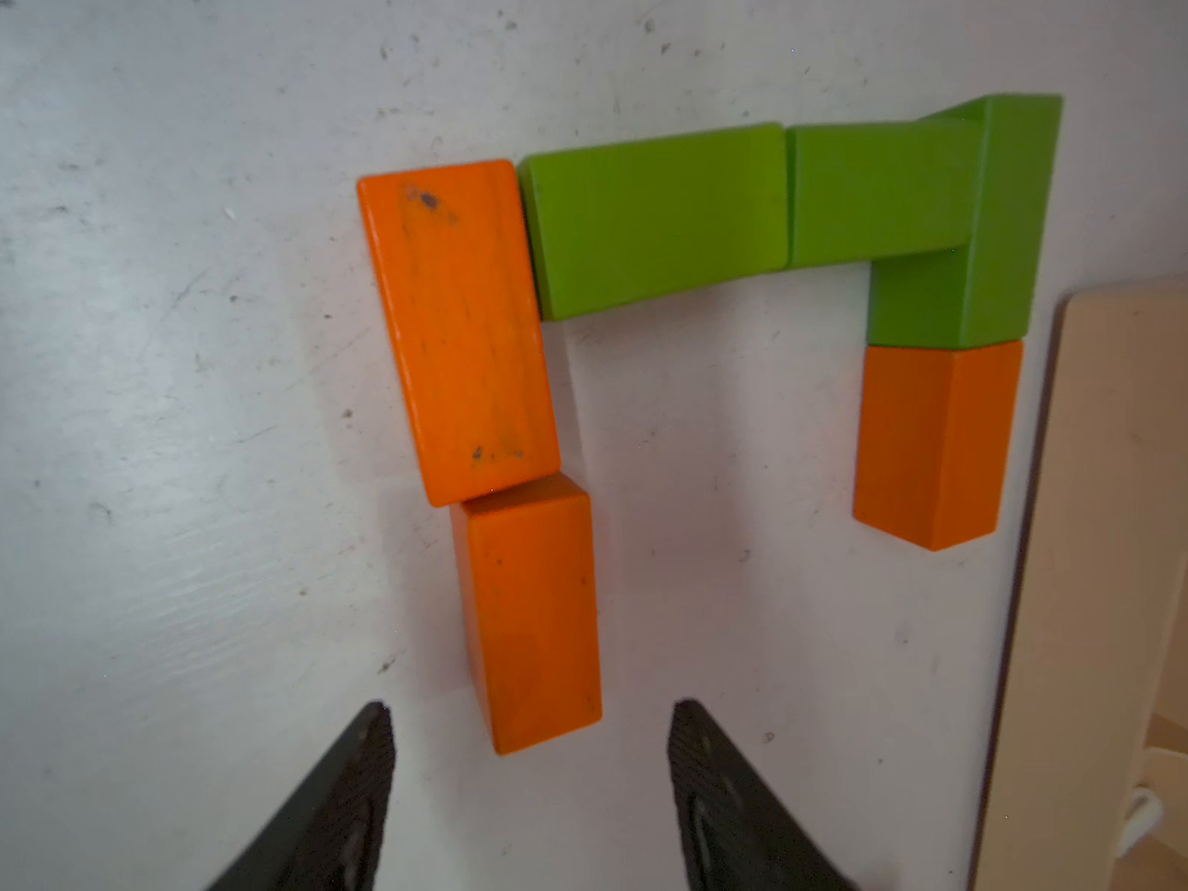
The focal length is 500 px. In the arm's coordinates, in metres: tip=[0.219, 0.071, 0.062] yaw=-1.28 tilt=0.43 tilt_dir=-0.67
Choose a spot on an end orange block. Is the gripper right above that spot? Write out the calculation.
End orange block: pixel (529, 610)
Going straight down, the gripper lands at: (505, 653)
Error right in the picture ≈ 0.006 m
Error up in the picture ≈ 0.010 m
Picture right, in the arm's axes = (cos(yaw), sin(yaw)) = (cos(-1.28), sin(-1.28)) = (0.287, -0.958)
Picture up, in the arm's axes = (-sin(yaw), cos(yaw)) = (0.958, 0.287)
Move = error right × picture right + error up × picture up = 0.006 × (0.287, -0.958) + 0.010 × (0.958, 0.287) = (0.011, -0.003) m
New position = tip + move = (0.219, 0.071) + (0.011, -0.003) = (0.230, 0.068) m
Length of the move = √(0.011² + (-0.003)²) = 0.011 m
Lined up (within 0.02 m)? 0.011 < 0.02, so yes
